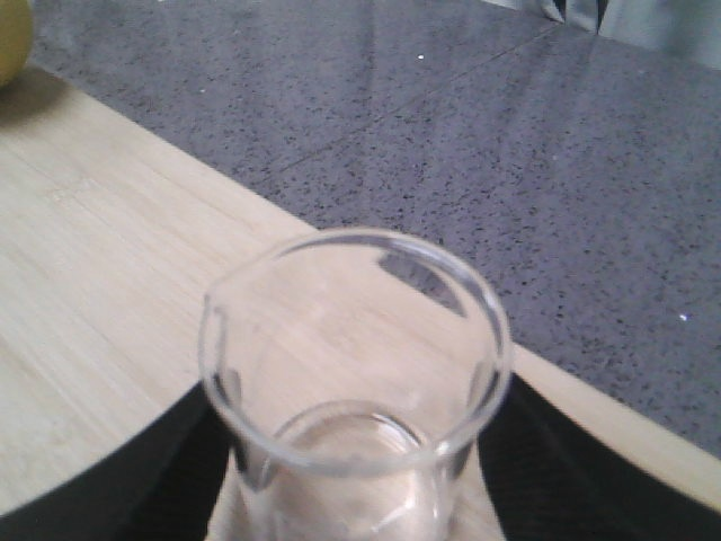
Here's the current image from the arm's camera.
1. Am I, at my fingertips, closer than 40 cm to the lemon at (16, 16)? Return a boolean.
True
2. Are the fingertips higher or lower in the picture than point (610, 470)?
Higher
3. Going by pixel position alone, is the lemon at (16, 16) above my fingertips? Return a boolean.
True
